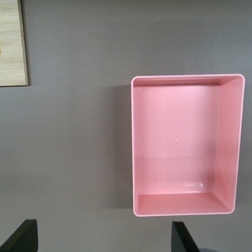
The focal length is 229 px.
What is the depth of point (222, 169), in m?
0.59
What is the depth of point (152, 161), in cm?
61.3
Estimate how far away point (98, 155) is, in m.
0.61
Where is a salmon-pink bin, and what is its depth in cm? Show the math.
Pixel: (231, 148)
Edge pixels: (132, 146), (239, 144)
Size in pixels = √((239 − 132)² + (146 − 144)²) = 107 px
Real size ≈ 25.6 cm
Depth = focal length × real size / size in pixels = 229 × 25.6 / 107 = 54.8 cm
